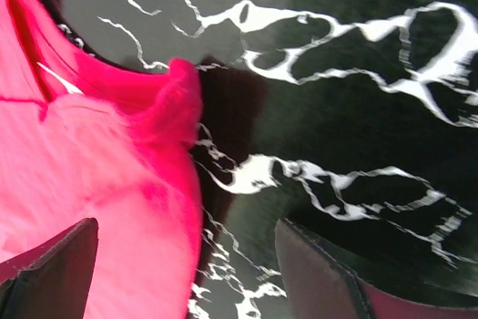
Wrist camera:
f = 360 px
In which direction and by how much should the end effector translate sideways to align with the cloth located at (64,137)?
0.079 m left

How far forward must the end effector still travel before its fingertips draw even with the cloth located at (64,137)?
0.088 m

